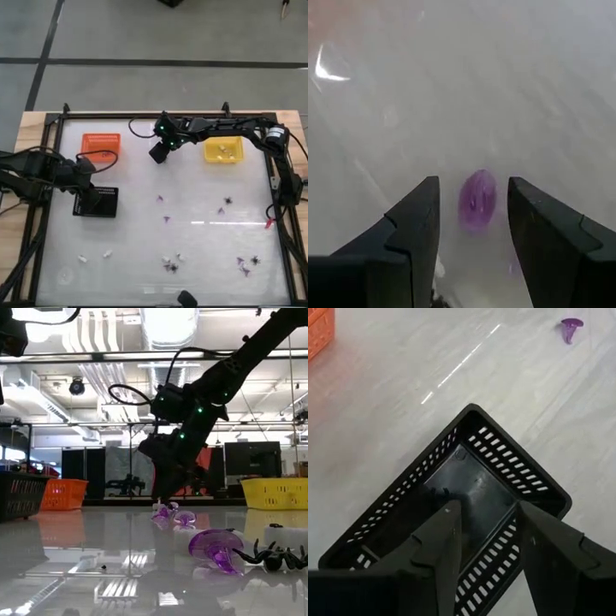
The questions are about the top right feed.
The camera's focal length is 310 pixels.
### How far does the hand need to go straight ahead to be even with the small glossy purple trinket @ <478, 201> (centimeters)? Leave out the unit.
1.6

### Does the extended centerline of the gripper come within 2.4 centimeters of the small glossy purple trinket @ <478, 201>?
yes

